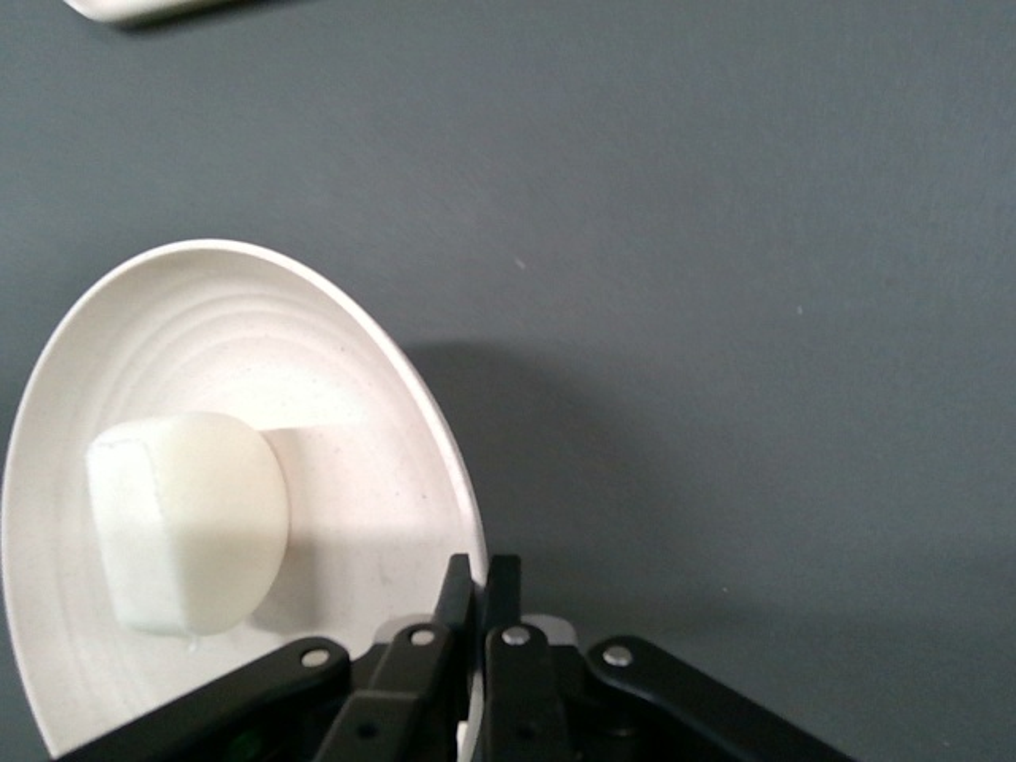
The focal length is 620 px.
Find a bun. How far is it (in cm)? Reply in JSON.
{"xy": [183, 521], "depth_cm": 15.4}
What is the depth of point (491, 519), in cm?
25.5
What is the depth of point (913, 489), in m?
0.215
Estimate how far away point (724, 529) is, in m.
0.231
